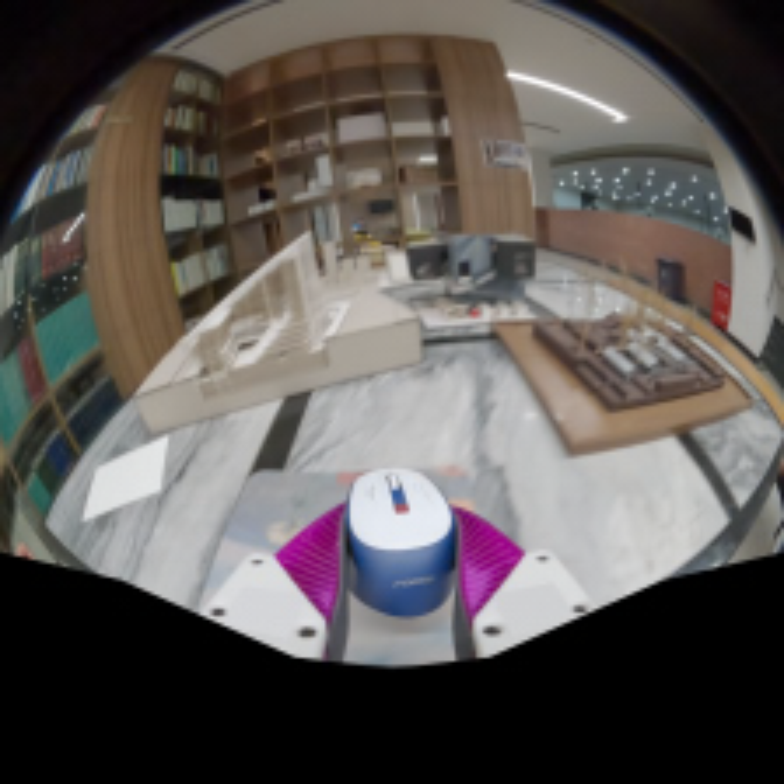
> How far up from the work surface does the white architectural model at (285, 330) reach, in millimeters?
Approx. 211 mm
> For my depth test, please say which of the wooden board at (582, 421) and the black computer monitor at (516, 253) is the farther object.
The black computer monitor
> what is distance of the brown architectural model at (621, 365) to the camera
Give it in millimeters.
Approx. 387 mm
